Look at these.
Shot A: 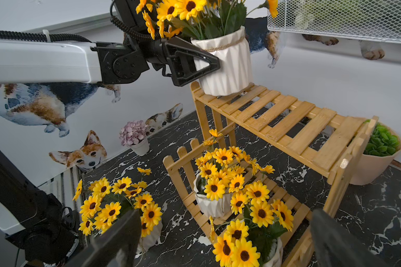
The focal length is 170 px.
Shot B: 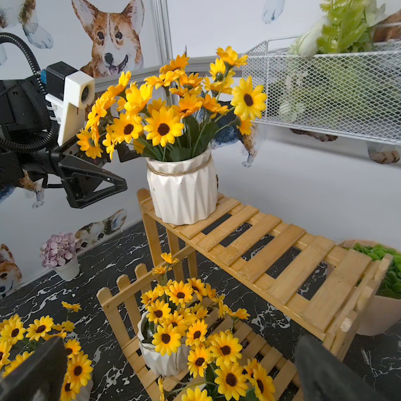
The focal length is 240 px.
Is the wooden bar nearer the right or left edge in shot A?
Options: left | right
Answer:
right
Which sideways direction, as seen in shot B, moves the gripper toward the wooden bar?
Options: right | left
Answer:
right
